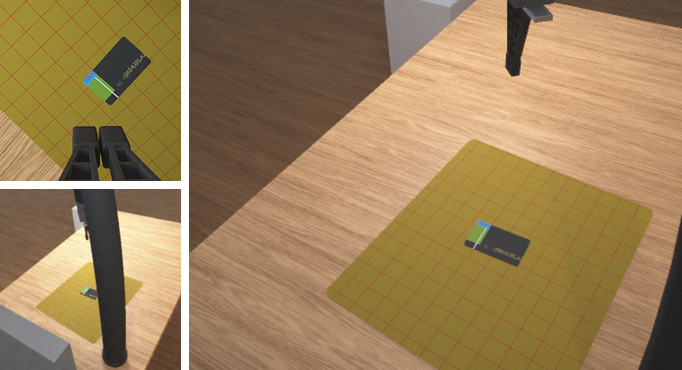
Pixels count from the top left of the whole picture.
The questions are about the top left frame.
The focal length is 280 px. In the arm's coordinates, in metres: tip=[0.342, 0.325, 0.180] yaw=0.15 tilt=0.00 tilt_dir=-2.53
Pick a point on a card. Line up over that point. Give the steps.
Card: pixel (117, 70)
Spot straight below the gripper: (83, 60)
Error right in the image ≈ 0.047 m
Error up in the image ≈ -0.014 m
Image right, in the arm's axes = (cos(yaw), sin(yaw)) = (cos(0.15), sin(0.15)) = (0.989, 0.149)
Image up, in the arm's axes = (-sin(yaw), cos(yaw)) = (-0.149, 0.989)
Move = error right · image right + error up · image up = 0.047 · (0.989, 0.149) + (-0.014) · (-0.149, 0.989) = (0.049, -0.007) m
New position = tip + move = (0.342, 0.325) + (0.049, -0.007) = (0.391, 0.318) m
Length of the move = √(0.049² + (-0.007)²) = 0.049 m
Lined up before the move (within 0.02 m)? 0.049 ≥ 0.02, so no
